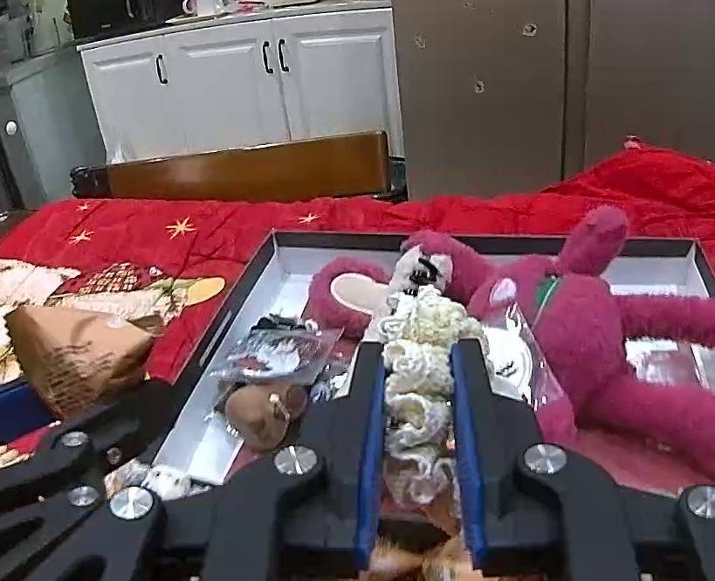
<question>Which one's further back, the cream crocheted scrunchie at (419, 356) or the magenta plush toy at (608, 330)? Answer in a sentence.</question>
<answer>Between the cream crocheted scrunchie at (419, 356) and the magenta plush toy at (608, 330), the one lying at greater depth is the magenta plush toy.</answer>
<question>Tell me if the tray at (259, 261) is farther away than point (529, 301). Yes or no?</question>
<answer>Yes.</answer>
<question>Point (223, 231): how much farther than point (663, 420)? Answer in a sentence.</question>
<answer>The camera's distance to point (223, 231) is greater than its distance to point (663, 420) by 26.7 cm.</answer>
<question>Looking at this photo, what's the depth of point (692, 248)? Tell me briefly.</question>
<answer>From the lens, point (692, 248) is about 31.8 cm away.</answer>
